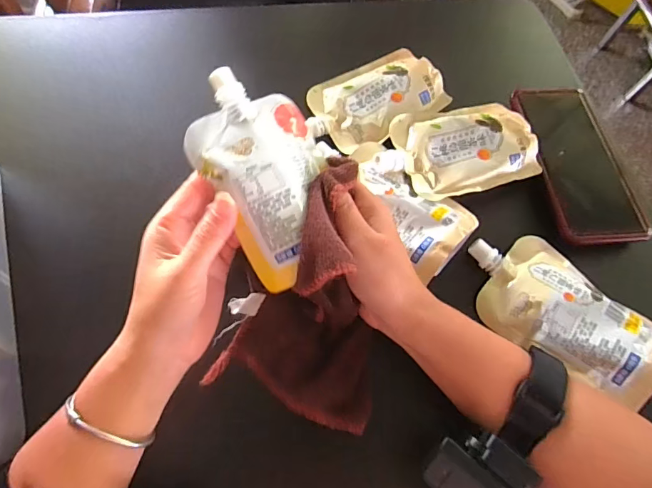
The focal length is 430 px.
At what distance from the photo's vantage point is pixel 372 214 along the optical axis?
30.0 cm

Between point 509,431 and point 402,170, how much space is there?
21.1 centimetres

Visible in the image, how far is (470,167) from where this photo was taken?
0.39 meters

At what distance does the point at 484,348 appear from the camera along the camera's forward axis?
0.28m

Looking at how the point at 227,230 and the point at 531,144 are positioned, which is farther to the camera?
the point at 531,144

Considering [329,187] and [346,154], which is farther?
[346,154]

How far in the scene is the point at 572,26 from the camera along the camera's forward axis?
181.6 centimetres

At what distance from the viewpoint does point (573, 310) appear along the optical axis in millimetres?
340

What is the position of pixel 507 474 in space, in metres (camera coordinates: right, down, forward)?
(0.102, 0.128, 0.262)

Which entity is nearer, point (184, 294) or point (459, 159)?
point (184, 294)

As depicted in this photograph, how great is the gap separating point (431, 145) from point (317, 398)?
0.780ft

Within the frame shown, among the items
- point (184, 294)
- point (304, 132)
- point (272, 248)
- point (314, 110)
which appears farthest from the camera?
point (314, 110)

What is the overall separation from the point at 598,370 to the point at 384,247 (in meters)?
0.18

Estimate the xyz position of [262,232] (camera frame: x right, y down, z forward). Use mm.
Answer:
(-41, -9, 273)

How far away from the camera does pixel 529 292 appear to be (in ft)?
1.15

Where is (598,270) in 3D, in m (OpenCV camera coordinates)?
(0.300, 0.025, 0.488)

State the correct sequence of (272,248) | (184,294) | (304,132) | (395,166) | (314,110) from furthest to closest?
(314,110)
(395,166)
(304,132)
(272,248)
(184,294)

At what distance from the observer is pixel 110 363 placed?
256mm

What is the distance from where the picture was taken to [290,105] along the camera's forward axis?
31.2 centimetres

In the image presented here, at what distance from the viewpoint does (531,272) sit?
14.22 inches

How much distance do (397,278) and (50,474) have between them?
224 mm

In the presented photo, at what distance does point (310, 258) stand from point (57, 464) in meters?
0.18

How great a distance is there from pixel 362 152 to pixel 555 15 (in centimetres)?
197.1
